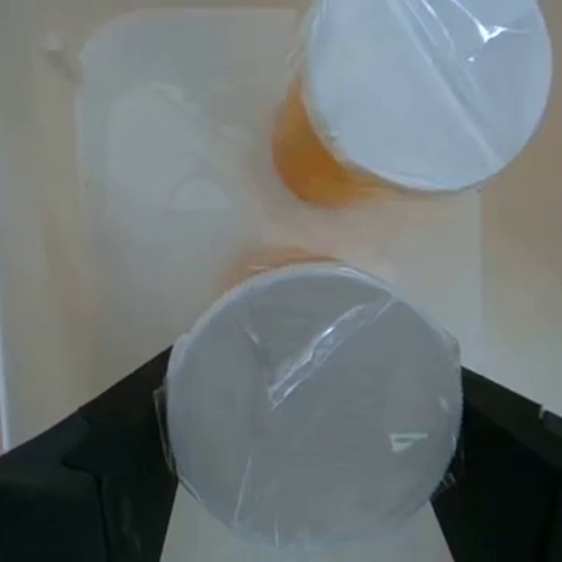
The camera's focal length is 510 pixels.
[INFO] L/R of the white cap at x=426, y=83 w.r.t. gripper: right
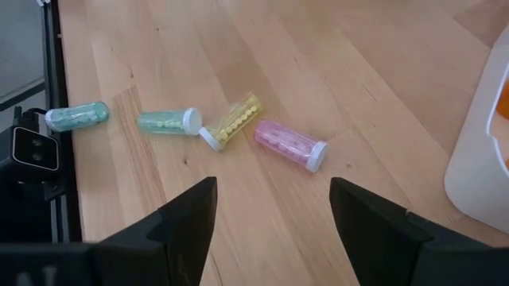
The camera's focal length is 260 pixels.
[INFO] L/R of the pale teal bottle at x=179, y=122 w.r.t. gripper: left
